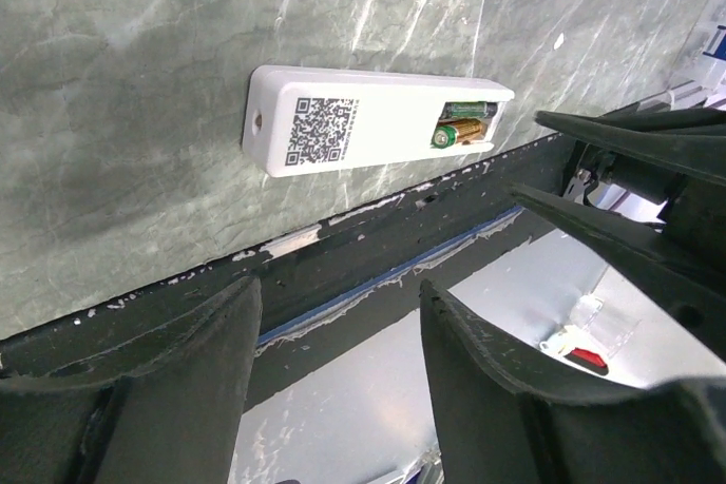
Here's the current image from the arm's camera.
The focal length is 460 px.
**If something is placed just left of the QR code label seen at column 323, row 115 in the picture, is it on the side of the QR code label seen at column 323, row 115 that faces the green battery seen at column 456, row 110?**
No

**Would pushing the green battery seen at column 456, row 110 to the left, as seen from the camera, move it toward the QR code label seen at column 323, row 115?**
Yes

